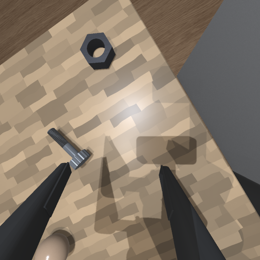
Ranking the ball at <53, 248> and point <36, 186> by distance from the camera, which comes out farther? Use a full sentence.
Ranking the ball at <53, 248> and point <36, 186> by depth, the farther comes out as point <36, 186>.
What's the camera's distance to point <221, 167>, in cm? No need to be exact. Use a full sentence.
Point <221, 167> appears at a camera distance of 19 cm.
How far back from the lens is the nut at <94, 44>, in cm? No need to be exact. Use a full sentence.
From the lens, the nut at <94, 44> is about 19 cm away.
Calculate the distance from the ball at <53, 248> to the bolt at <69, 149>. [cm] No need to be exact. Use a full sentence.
The real-world distance between the ball at <53, 248> and the bolt at <69, 149> is approximately 13 cm.
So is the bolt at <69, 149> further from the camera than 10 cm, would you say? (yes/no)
Yes
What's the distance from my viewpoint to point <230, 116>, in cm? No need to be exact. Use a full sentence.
Looking through the camera, point <230, 116> is about 70 cm away.
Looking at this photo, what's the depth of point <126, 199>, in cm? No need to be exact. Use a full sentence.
The z-distance from the camera to point <126, 199> is 20 cm.
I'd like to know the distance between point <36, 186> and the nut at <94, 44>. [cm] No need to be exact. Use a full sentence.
As the crow flies, point <36, 186> to the nut at <94, 44> is 23 cm.
